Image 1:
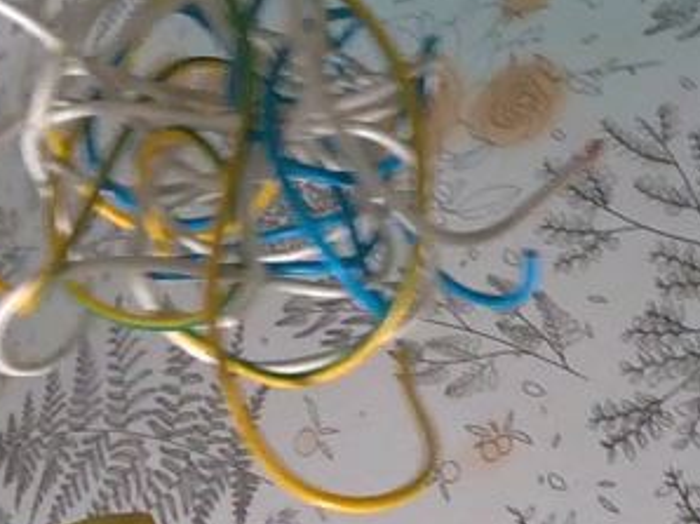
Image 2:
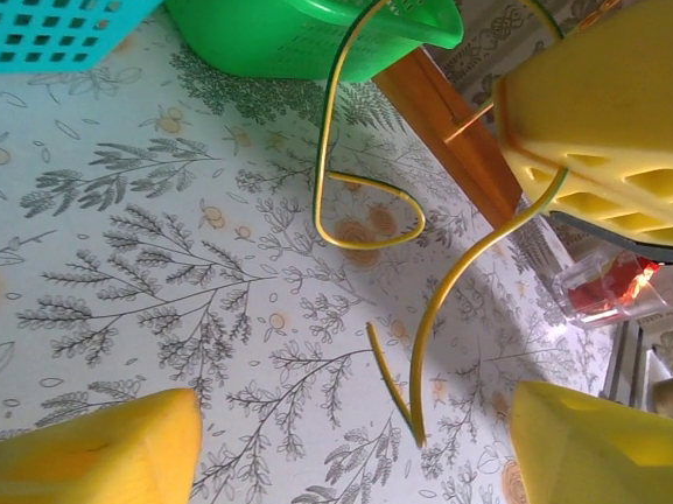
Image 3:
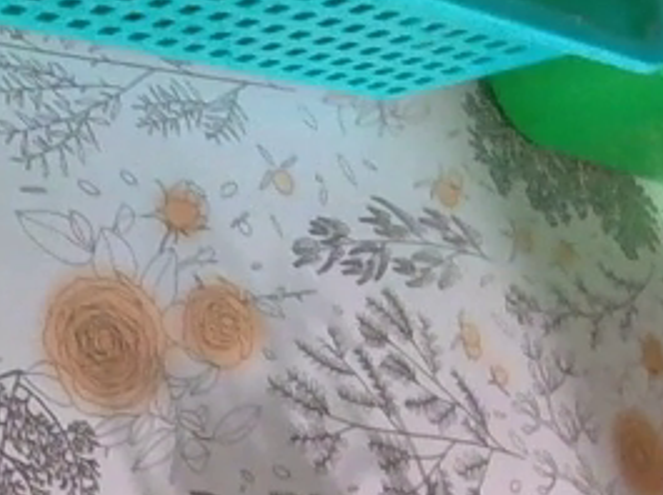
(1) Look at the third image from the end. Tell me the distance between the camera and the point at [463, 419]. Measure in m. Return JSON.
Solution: {"estimate_m": 0.238}
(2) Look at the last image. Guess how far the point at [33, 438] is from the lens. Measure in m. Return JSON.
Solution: {"estimate_m": 0.251}
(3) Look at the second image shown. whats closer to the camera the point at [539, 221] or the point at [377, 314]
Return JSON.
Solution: {"estimate": "point at [377, 314]"}
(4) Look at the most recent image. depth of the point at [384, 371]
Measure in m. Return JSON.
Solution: {"estimate_m": 0.348}
